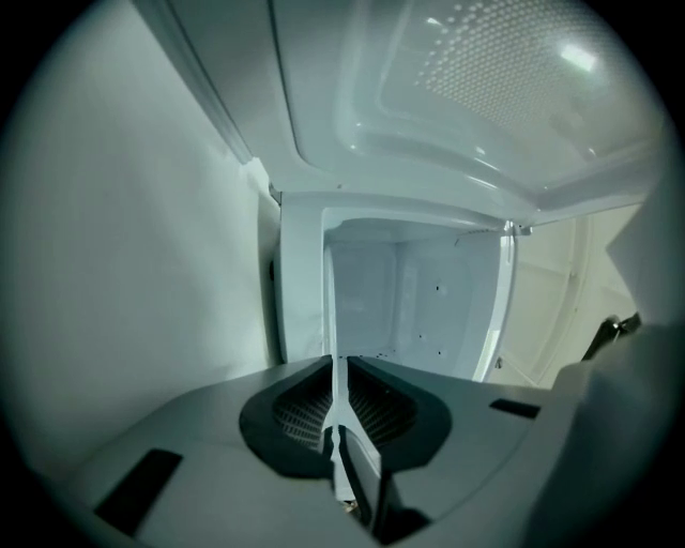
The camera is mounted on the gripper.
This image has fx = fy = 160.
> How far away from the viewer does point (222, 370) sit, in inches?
Roughly 2.5in.
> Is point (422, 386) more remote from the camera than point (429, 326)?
No.
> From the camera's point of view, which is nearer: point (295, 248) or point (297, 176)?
Point (297, 176).
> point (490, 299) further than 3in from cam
Yes.
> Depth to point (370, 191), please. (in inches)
Roughly 3.5in.
